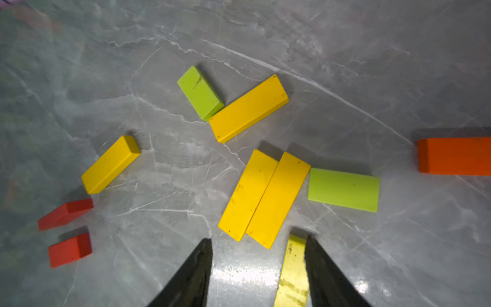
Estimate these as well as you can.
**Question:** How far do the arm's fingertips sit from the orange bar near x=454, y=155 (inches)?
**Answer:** 7.1 in

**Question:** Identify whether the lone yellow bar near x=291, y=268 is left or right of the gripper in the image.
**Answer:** right

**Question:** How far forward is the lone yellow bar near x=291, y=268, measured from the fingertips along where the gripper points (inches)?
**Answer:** 1.6 in

